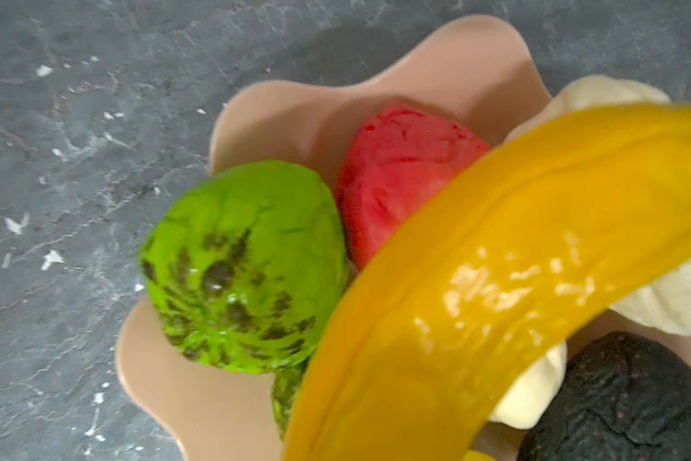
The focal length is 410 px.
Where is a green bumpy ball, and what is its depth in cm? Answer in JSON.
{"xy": [243, 259], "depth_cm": 11.3}
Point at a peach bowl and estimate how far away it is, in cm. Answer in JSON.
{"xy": [467, 75], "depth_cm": 16.7}
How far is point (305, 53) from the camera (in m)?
0.220
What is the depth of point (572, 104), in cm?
13.9
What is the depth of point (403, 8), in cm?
22.2
